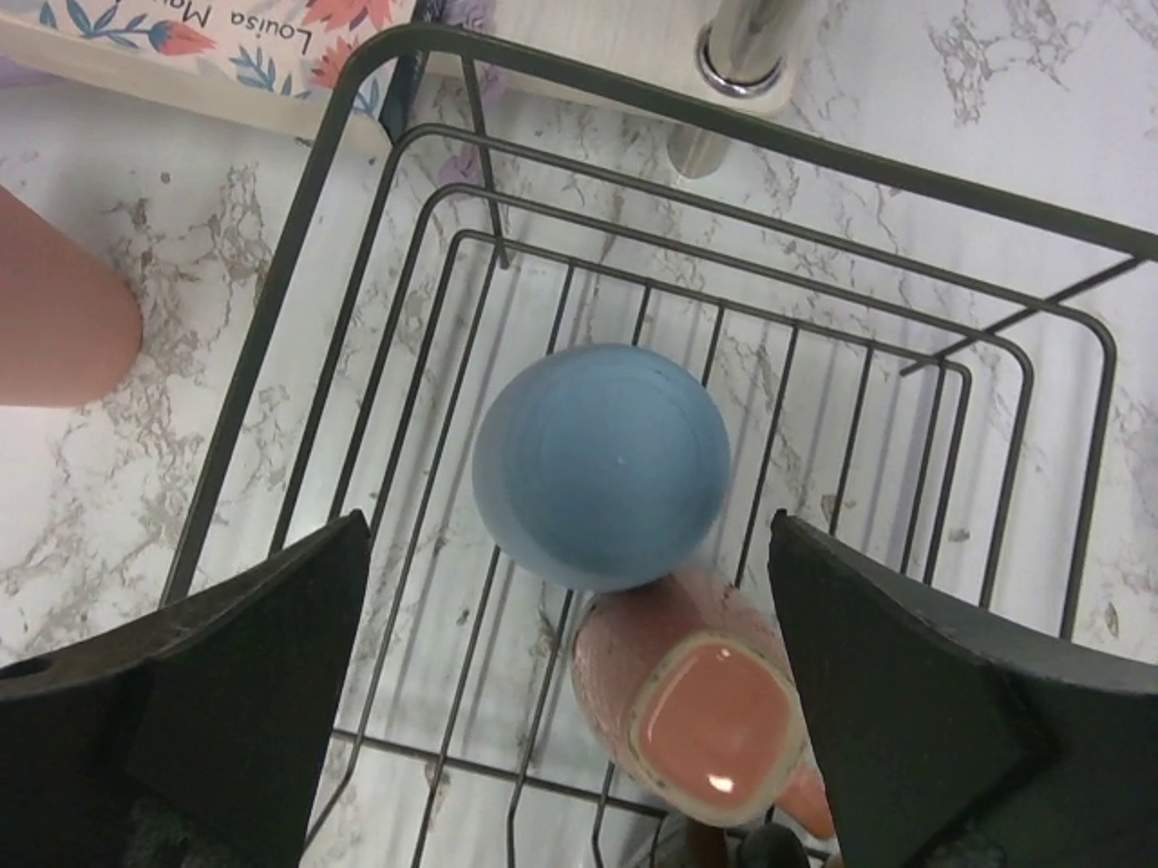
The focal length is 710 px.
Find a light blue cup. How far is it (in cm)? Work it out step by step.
Pixel: (601, 447)
Opposite edges: (600, 346), (600, 590)
Size in pixels = 590 - 346 = 244 px
True size ≈ 5.7 cm
Distance = focal length * true size / size in pixels = 710 * 5.7 / 244 = 16.6 cm
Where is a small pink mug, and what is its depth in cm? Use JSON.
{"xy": [681, 677], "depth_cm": 17.2}
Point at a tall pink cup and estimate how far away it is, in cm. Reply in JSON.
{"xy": [69, 317], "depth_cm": 23.2}
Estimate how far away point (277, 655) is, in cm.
10.5
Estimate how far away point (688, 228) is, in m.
0.300
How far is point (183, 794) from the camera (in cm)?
8.0
